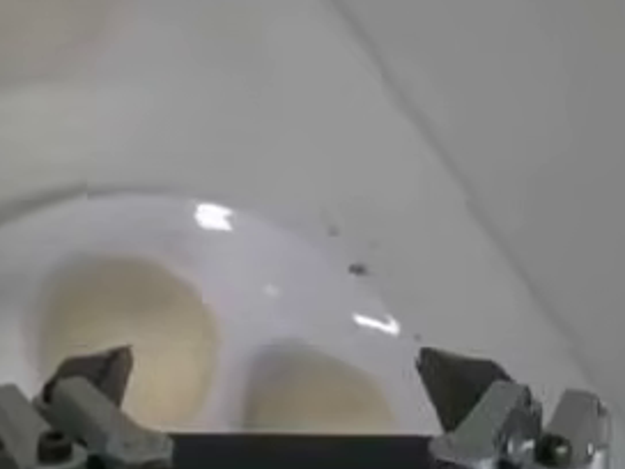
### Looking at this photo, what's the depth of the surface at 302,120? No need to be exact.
54 cm.

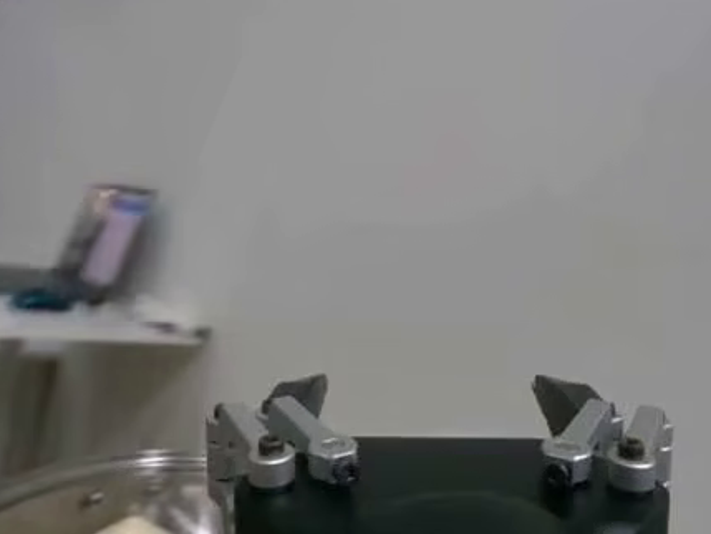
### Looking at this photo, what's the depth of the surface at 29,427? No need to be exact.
150 cm.

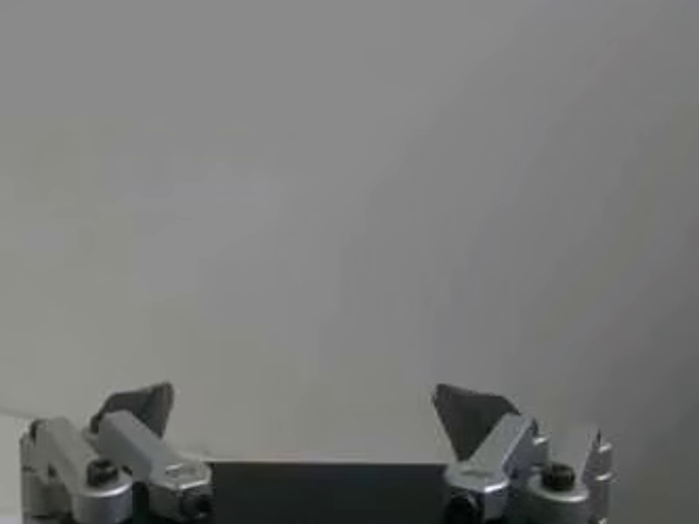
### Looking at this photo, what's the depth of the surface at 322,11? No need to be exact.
57 cm.

